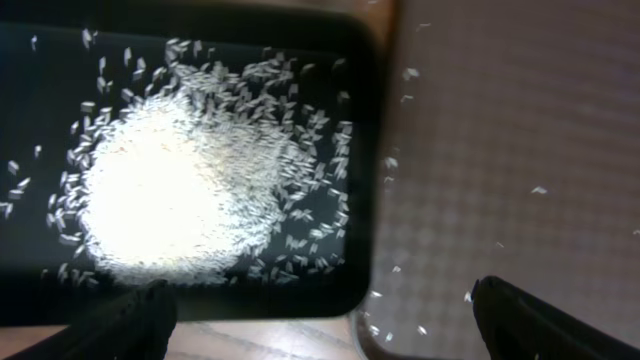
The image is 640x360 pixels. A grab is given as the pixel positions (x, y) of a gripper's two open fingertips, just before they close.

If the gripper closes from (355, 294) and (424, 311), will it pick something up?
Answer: No

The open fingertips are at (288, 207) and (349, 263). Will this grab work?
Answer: No

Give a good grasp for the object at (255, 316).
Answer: [[281, 274], [318, 325]]

